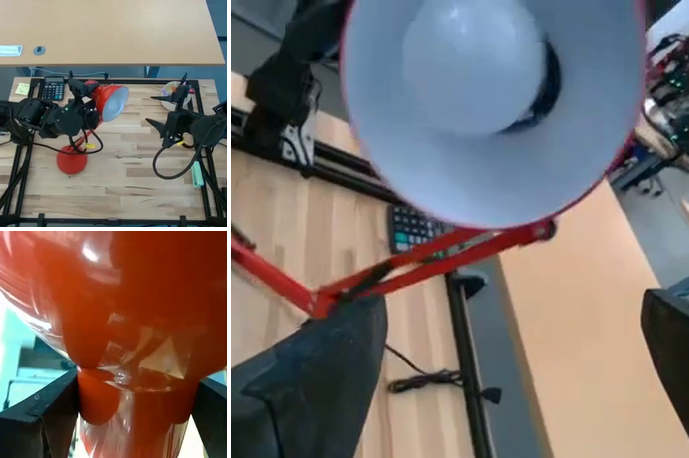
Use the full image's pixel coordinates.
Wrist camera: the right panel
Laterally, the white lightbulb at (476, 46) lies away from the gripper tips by 10 mm to the left.
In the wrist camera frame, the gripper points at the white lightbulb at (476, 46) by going up.
